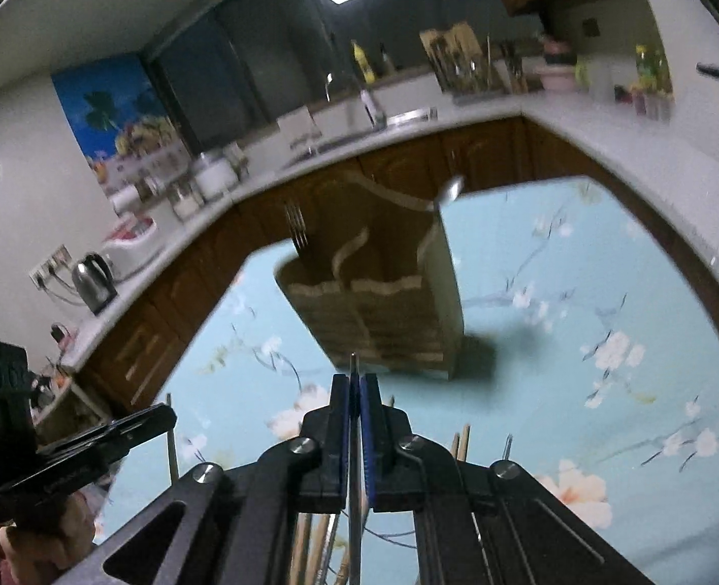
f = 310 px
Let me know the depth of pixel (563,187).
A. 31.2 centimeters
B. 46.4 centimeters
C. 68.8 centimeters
B. 46.4 centimeters
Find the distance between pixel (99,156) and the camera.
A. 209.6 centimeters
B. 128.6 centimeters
B. 128.6 centimeters
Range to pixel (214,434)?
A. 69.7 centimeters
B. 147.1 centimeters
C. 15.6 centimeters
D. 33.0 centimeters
D. 33.0 centimeters
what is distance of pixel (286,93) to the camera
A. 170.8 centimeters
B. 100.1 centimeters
A. 170.8 centimeters
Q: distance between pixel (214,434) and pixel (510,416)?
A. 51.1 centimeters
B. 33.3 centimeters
B. 33.3 centimeters
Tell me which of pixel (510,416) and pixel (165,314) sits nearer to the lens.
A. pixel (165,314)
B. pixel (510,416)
B. pixel (510,416)
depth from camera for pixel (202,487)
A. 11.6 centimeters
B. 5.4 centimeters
B. 5.4 centimeters
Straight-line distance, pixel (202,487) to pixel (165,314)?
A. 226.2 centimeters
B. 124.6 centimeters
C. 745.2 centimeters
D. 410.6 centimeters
B. 124.6 centimeters
